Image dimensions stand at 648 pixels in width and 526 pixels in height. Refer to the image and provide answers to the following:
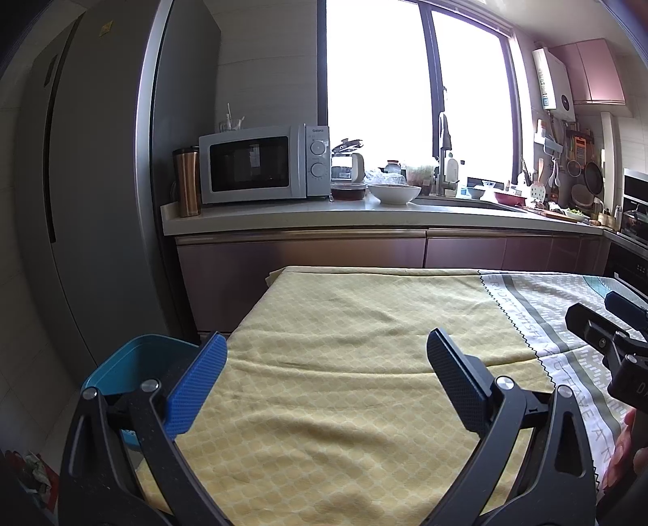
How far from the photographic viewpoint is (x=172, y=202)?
0.64 meters

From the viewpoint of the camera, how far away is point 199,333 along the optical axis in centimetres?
72.5

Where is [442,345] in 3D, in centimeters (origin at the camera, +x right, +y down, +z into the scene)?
(5.0, 3.6, 9.5)

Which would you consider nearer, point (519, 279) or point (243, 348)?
point (243, 348)

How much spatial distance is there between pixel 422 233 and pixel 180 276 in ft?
2.42

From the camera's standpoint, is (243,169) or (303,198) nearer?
(243,169)

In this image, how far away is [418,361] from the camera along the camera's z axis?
0.24m

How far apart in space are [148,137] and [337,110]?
37.71 inches

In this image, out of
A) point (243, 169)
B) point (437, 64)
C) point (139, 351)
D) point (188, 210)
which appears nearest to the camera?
point (139, 351)

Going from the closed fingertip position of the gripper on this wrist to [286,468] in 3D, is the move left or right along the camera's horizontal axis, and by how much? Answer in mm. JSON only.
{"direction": "left", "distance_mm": 28}

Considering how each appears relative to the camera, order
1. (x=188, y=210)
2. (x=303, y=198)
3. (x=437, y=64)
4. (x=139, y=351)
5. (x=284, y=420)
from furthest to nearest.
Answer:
(x=437, y=64), (x=303, y=198), (x=188, y=210), (x=139, y=351), (x=284, y=420)

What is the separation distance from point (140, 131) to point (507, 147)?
6.437 feet

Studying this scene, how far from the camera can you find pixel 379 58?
102.2 centimetres

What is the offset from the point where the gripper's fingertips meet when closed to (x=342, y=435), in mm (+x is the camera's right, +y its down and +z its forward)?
(13, 101, 29)

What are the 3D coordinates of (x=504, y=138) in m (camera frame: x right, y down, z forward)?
(1.219, -0.844, 1.229)

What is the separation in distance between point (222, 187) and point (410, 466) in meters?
0.85

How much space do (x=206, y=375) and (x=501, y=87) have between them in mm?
2050

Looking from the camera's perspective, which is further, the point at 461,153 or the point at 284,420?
the point at 461,153

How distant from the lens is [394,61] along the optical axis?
1.03 meters

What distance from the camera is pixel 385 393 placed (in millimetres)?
201

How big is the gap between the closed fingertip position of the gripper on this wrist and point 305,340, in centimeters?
15.6

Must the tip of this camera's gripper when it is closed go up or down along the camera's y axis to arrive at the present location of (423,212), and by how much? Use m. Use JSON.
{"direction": "up", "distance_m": 0.170}

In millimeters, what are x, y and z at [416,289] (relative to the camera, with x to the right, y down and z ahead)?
(148, 47, 392)

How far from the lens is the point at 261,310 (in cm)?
33.1

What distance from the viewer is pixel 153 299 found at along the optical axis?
0.56 metres

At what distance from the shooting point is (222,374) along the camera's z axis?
21.6 cm

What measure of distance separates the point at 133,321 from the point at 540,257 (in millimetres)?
1491
